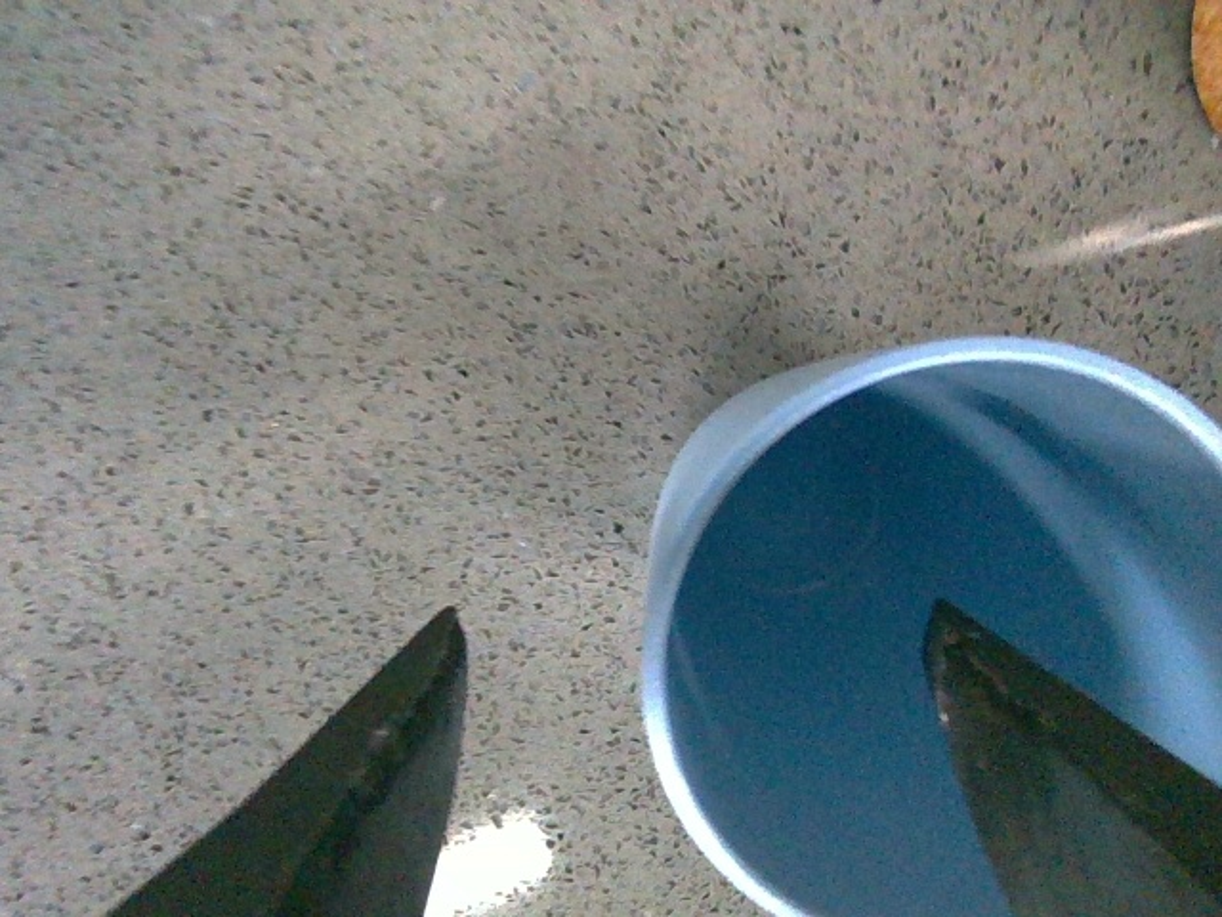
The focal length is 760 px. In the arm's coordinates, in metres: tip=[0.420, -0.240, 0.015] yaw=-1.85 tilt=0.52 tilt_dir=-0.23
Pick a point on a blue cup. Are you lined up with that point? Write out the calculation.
Blue cup: at (1024, 482)
Spot straight below the gripper: (677, 630)
Offset right in the image ≈ 0.063 m
Offset up in the image ≈ 0.020 m
Image right, in the arm's axes = (cos(yaw), sin(yaw)) = (cos(-1.85), sin(-1.85)) = (-0.276, -0.961)
Image up, in the arm's axes = (-sin(yaw), cos(yaw)) = (0.961, -0.276)
Move = offset right × image right + offset up × image up = 0.063 × (-0.276, -0.961) + 0.020 × (0.961, -0.276) = (0.002, -0.066) m
Goal = tip + move = (0.420, -0.240) + (0.002, -0.066) = (0.422, -0.306) m
Distance to move = √(0.002² + (-0.066)²) = 0.066 m
Lined up (within 0.02 m)? 0.066 ≥ 0.02, so no
